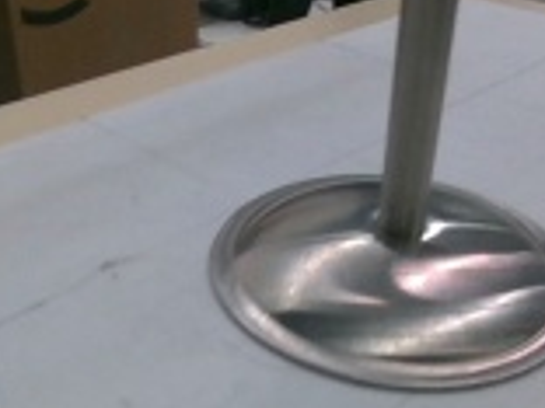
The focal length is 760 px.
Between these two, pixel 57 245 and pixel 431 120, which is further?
pixel 57 245

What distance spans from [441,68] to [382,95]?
0.691ft

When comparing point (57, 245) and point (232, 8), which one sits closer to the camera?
point (57, 245)

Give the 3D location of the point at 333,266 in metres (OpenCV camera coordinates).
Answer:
(0.024, 0.025, 0.293)

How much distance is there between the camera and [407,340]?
10.31 inches

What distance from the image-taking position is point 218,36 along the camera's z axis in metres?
2.454

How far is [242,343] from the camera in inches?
10.40

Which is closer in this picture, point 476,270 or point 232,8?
point 476,270

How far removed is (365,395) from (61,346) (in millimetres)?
106

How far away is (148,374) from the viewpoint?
0.819 feet

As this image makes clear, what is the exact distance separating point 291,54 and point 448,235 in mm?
251

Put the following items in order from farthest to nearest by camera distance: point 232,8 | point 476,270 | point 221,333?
point 232,8
point 476,270
point 221,333

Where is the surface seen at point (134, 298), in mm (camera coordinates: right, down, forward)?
(-52, 36, 285)

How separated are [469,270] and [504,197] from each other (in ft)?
0.269

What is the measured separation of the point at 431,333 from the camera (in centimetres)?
26.5

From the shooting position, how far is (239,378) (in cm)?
24.9

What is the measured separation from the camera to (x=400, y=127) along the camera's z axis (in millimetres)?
274

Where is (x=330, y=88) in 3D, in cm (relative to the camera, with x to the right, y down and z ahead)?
(3.6, -7.0, 47.8)

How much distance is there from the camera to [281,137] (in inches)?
16.34

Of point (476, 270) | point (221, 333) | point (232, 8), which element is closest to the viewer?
point (221, 333)

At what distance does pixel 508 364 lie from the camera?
25.4 centimetres

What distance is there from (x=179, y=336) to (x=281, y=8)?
2.324 metres

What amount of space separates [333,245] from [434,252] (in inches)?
1.61
